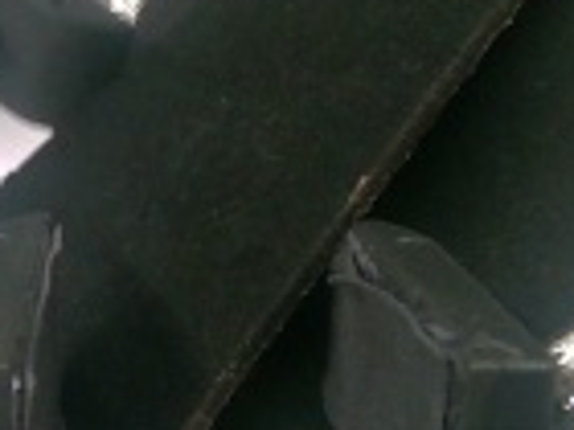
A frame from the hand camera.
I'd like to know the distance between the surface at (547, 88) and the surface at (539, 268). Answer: I get 20 mm.
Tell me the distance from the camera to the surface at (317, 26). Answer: The surface at (317, 26) sits about 120 mm away.
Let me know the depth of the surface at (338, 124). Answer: The surface at (338, 124) sits about 100 mm away.
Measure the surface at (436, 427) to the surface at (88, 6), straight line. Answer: Looks like 99 mm.
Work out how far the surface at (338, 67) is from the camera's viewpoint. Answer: Roughly 118 mm.
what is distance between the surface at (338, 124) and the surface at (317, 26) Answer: About 25 mm, straight-line.
